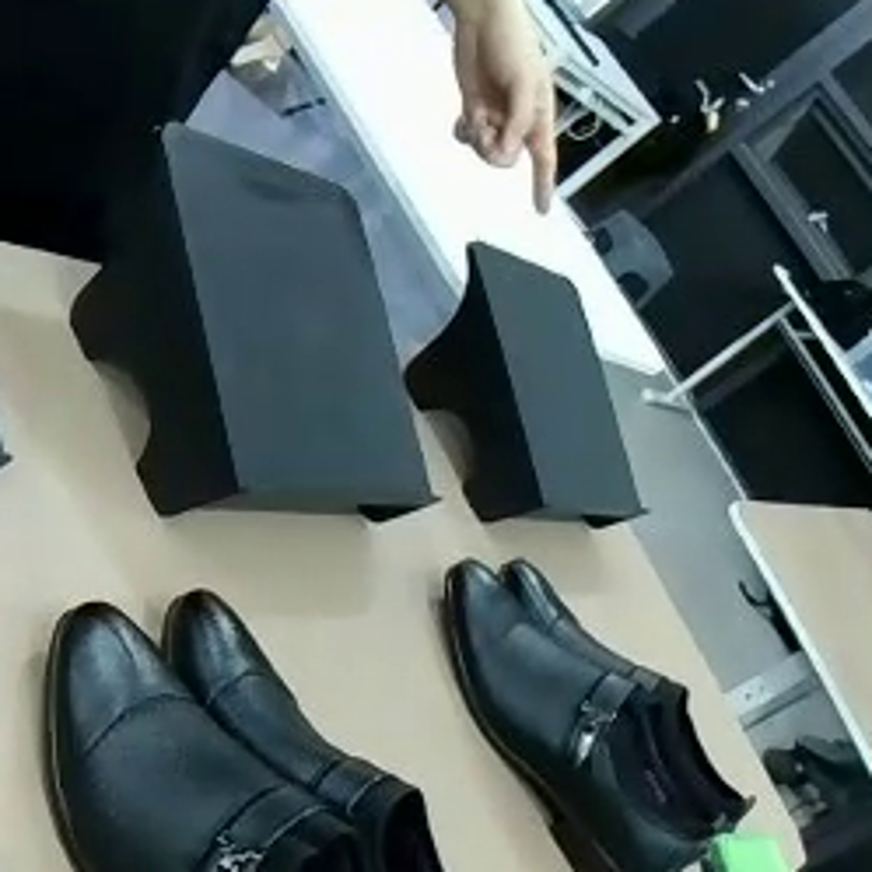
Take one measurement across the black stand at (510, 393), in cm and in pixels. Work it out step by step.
True size ≈ 22.1 cm
Edges: (470, 272), (551, 515)
Size in the image = √((551 − 470)² + (515 − 272)²) = 256 px
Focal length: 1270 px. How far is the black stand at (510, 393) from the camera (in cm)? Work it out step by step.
Distance = focal length × true size ÷ size in the image = 1270 × 22.1 ÷ 256 = 109.6 cm
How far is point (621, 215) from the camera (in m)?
5.154
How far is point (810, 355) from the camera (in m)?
4.682
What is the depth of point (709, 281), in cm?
503.6
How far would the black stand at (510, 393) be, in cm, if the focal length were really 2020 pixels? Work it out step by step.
Distance = focal length × true size ÷ size in the image = 2020 × 22.1 ÷ 256 = 174.4 cm
